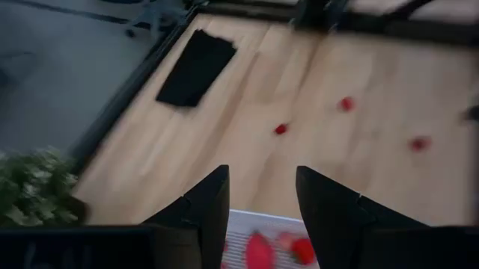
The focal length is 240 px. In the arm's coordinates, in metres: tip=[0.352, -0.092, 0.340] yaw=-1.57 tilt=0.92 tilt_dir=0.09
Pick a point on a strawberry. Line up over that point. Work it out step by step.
Strawberry: pixel (260, 250)
Spot straight below the gripper: (271, 258)
Offset right in the image ≈ -0.016 m
Offset up in the image ≈ 0.010 m
Image right, in the arm's axes = (cos(yaw), sin(yaw)) = (cos(-1.57), sin(-1.57)) = (0.001, -1.000)
Image up, in the arm's axes = (-sin(yaw), cos(yaw)) = (1.000, 0.001)
Move = offset right * image right + offset up * image up = -0.016 * (0.001, -1.000) + 0.010 * (1.000, 0.001) = (0.010, 0.016) m
Target = tip + move = (0.352, -0.092) + (0.010, 0.016) = (0.362, -0.076) m
Distance to move = sqrt(0.010^2 + 0.016^2) = 0.019 m
Already lined up (within 0.02 m)? 0.019 < 0.02, so yes
